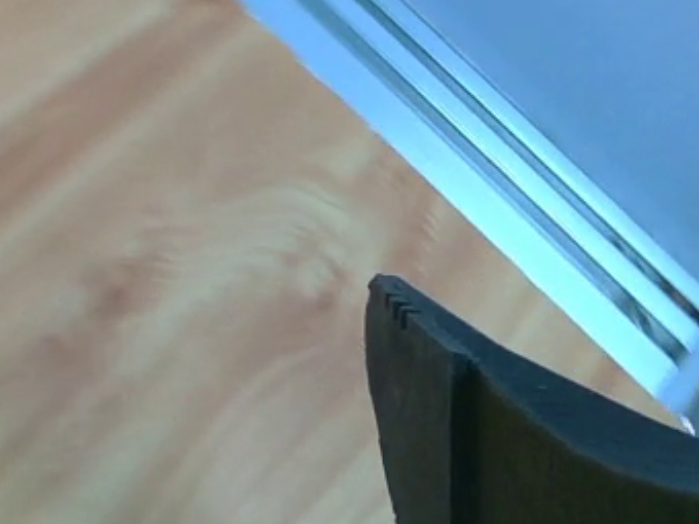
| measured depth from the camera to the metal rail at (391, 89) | 32.5 centimetres |
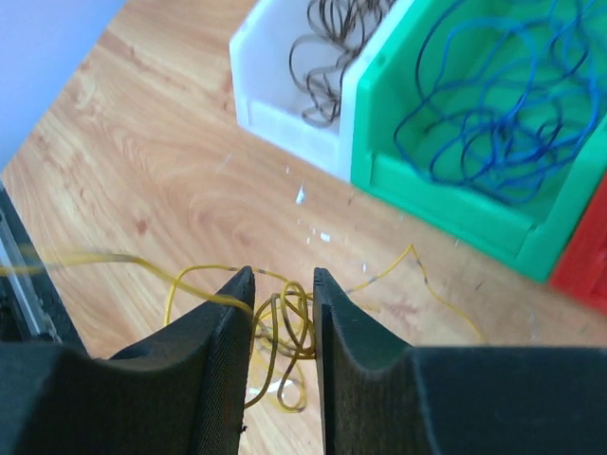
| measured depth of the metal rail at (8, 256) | 50.1 centimetres |
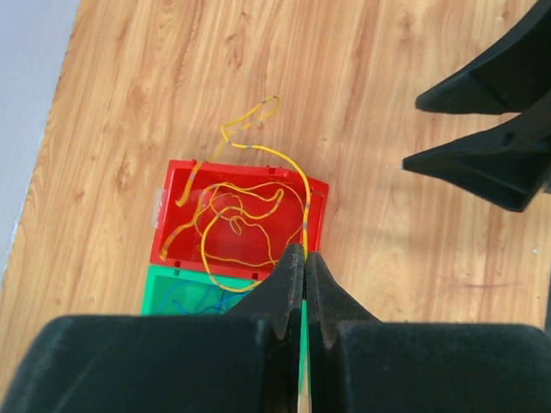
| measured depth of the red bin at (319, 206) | 42.8 centimetres |
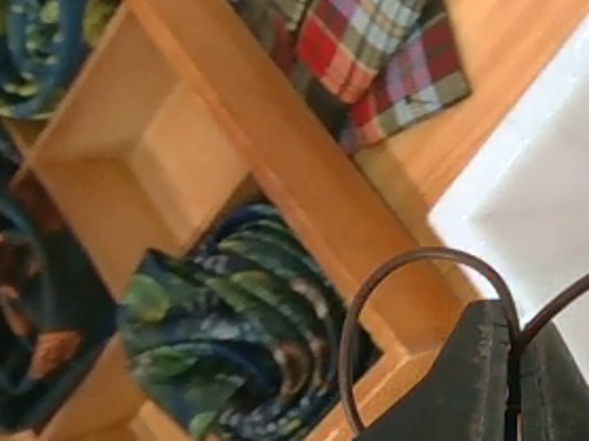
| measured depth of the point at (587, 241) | 23.2 centimetres |
